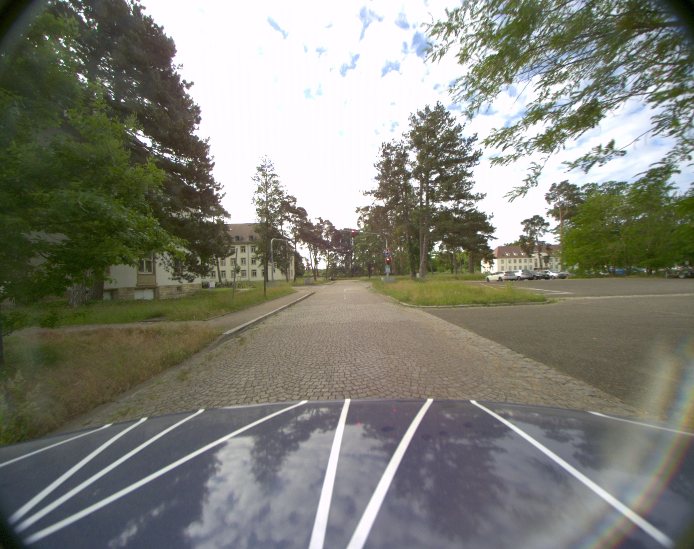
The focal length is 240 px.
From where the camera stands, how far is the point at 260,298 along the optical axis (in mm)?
13940

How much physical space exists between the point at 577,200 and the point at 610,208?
36.2 metres

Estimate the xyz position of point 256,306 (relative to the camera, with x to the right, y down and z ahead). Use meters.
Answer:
(-4.91, 1.55, 13.03)

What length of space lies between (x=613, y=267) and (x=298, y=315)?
38061mm

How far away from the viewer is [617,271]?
29696 millimetres

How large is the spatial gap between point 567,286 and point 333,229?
58.2 m

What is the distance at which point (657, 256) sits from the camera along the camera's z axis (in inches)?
985

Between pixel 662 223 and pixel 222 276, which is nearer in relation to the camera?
pixel 662 223

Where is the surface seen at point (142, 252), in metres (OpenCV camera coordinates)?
(-5.24, -0.64, 6.20)

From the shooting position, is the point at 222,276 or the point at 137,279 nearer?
the point at 137,279

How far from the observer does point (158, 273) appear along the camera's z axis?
77.0ft

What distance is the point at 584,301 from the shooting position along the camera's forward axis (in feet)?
39.5

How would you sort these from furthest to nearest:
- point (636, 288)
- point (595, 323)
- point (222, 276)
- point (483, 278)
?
point (222, 276) → point (483, 278) → point (636, 288) → point (595, 323)

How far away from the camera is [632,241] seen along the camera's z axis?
942 inches

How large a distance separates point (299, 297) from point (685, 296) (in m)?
22.4

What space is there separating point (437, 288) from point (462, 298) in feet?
7.97

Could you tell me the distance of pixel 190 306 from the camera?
1114 cm

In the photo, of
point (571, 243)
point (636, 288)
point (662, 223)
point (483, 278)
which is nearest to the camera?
point (636, 288)

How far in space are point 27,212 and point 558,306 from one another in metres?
16.3

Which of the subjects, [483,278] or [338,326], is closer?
[338,326]

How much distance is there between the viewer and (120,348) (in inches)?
220

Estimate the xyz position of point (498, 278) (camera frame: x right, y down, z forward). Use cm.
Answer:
(2114, 21, 3429)

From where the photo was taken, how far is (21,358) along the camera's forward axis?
4.54m
